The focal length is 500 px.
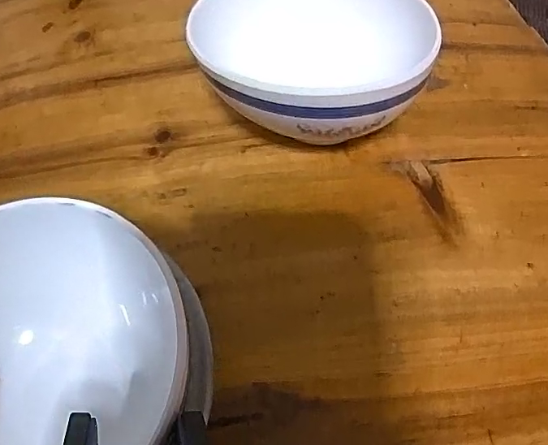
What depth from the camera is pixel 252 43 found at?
0.235 metres

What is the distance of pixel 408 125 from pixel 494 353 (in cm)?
12.3

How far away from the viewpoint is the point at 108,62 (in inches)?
12.06

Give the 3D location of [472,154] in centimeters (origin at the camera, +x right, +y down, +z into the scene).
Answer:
(10.2, -3.6, 23.9)

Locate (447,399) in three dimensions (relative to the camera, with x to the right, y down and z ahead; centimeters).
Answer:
(6.8, 6.1, 17.1)

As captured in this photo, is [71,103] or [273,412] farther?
[71,103]

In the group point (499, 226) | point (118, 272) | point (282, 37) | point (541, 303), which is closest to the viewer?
point (118, 272)

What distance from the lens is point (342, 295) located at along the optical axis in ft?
0.650

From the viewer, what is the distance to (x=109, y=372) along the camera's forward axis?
6.23 inches

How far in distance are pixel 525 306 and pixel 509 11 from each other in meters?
0.243

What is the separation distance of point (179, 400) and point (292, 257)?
0.103 metres

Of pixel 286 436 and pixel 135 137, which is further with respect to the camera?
pixel 135 137

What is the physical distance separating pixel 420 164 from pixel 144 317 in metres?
0.154

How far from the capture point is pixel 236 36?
0.228 meters

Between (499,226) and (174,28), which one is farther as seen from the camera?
(174,28)

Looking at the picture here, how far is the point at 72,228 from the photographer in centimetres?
15.4

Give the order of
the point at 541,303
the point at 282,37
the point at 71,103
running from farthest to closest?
the point at 71,103, the point at 282,37, the point at 541,303

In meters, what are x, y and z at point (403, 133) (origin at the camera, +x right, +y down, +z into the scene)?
(0.068, -0.046, 0.249)

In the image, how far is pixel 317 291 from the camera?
0.200 metres

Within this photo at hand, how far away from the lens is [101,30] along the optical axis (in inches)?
13.18

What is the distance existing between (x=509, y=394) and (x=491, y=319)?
31mm

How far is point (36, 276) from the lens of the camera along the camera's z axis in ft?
0.526

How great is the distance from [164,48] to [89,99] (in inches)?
2.45
